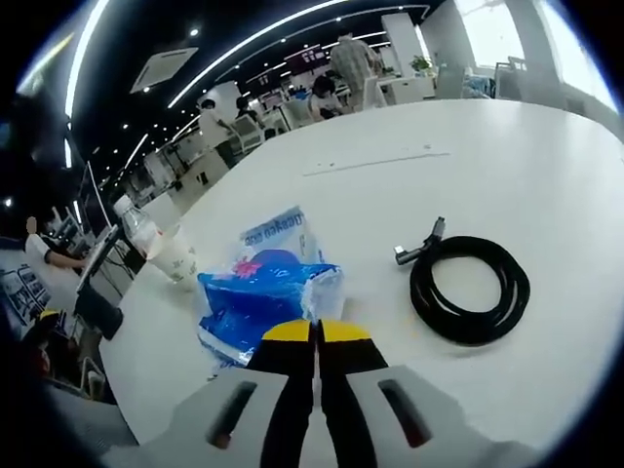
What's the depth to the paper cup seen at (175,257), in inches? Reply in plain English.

The paper cup seen at (175,257) has a depth from the camera of 9in.

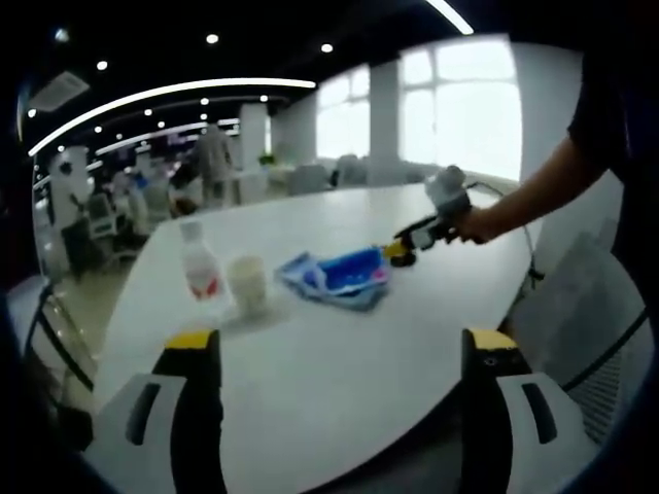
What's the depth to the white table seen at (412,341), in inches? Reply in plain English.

The white table seen at (412,341) has a depth from the camera of 11in.

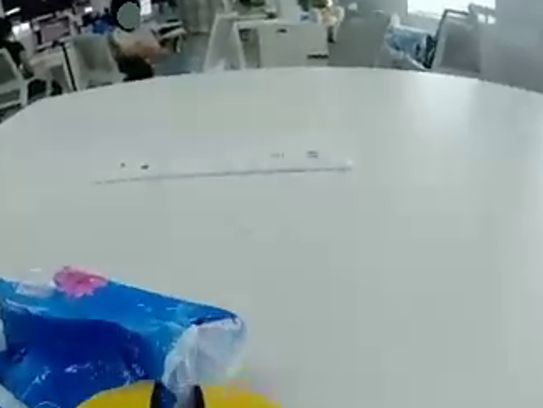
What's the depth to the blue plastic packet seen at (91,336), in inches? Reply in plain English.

The blue plastic packet seen at (91,336) has a depth from the camera of 5in.

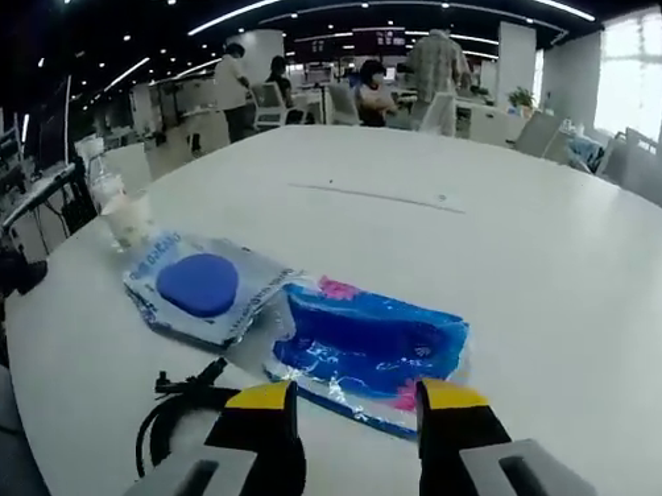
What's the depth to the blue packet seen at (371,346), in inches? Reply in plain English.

The blue packet seen at (371,346) has a depth from the camera of 7in.

